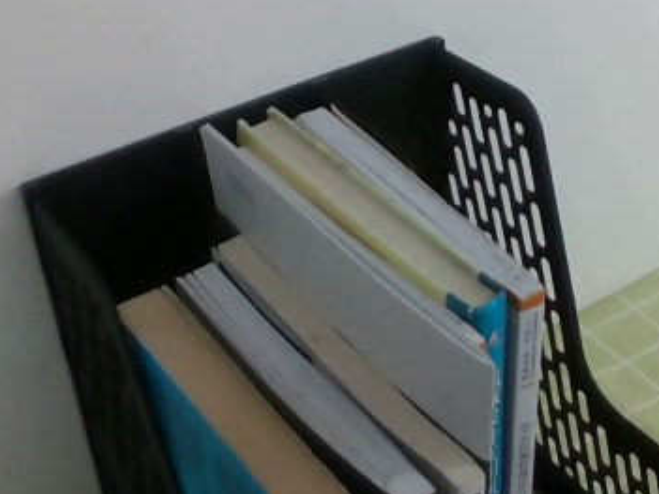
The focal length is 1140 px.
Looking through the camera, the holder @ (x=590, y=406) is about 0.65 metres away.
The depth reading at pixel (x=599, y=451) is 0.65 metres.
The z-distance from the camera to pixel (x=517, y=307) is 0.45 metres.
